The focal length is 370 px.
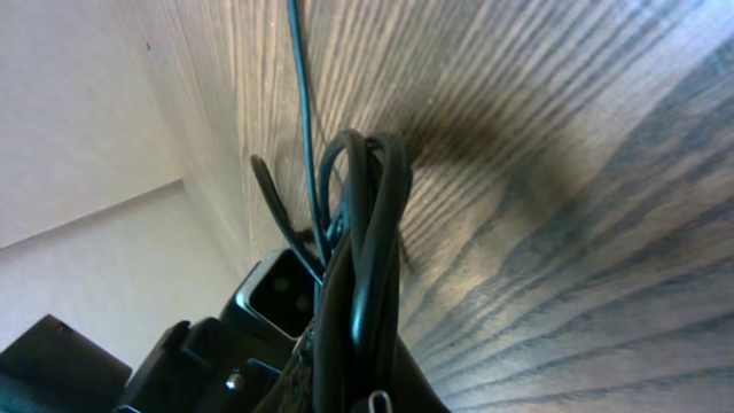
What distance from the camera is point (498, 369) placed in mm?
145

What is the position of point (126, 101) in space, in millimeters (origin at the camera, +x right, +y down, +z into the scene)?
(-423, -184, 658)

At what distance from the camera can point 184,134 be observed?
1.758 feet

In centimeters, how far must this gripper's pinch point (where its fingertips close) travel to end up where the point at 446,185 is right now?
5.4

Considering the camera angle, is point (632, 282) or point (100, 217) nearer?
point (632, 282)

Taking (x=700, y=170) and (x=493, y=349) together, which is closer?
(x=700, y=170)

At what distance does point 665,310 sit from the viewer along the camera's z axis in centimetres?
7.9

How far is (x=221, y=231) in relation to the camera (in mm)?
721

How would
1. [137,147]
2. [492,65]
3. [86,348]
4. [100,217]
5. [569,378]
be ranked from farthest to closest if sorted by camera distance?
[100,217] → [137,147] → [86,348] → [569,378] → [492,65]

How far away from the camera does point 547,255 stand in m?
0.099

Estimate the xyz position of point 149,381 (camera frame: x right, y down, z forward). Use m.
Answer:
(-0.094, 0.078, 0.162)

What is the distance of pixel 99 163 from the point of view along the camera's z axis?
73.9cm

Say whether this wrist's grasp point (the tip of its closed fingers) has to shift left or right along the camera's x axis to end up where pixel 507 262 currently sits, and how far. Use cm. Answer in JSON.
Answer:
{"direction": "right", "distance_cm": 4.4}

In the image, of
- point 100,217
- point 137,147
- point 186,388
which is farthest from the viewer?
point 100,217

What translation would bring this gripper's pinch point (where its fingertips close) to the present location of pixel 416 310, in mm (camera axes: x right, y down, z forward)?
(26, 16, 85)

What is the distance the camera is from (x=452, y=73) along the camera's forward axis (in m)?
0.096

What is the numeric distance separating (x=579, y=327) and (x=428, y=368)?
118mm

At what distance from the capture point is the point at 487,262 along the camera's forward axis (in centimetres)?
12.0

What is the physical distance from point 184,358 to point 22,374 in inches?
3.20

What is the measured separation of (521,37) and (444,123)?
0.109 feet

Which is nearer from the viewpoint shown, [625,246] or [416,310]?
[625,246]

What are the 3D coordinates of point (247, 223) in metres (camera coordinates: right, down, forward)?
(-0.140, 0.022, 0.446)

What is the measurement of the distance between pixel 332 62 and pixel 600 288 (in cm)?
11.2

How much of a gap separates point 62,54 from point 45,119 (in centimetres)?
13.1

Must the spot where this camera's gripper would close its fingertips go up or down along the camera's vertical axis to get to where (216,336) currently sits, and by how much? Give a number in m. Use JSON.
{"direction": "down", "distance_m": 0.029}

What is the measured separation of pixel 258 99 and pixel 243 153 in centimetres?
9.7

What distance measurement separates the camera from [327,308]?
0.259 feet
